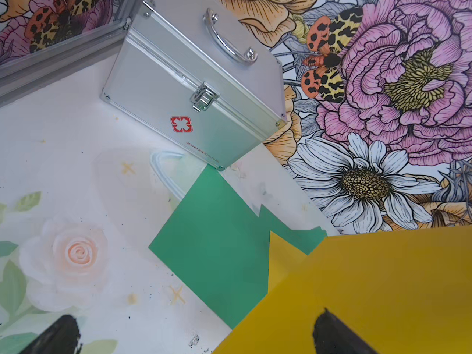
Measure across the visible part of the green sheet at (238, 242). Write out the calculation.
Real span ~ 20.3 cm
Edge pixels: (186, 193), (267, 270)
Span in pixels = sqrt((267 - 186)**2 + (270 - 193)**2) = 112 px
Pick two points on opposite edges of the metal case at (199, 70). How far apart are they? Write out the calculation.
Real span ~ 24.0 cm
Edge pixels: (130, 27), (284, 122)
Span in pixels = sqrt((284 - 130)**2 + (122 - 27)**2) = 181 px
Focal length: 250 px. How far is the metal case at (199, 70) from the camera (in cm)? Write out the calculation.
Distance = focal length * real span / span in pixels = 250 * 24.0 / 181 = 33.1 cm
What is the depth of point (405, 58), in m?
0.426
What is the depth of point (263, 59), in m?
0.410
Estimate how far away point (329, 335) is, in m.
0.090
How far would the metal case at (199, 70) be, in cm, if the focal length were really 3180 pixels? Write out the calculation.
Distance = focal length * real span / span in pixels = 3180 * 24.0 / 181 = 421.7 cm
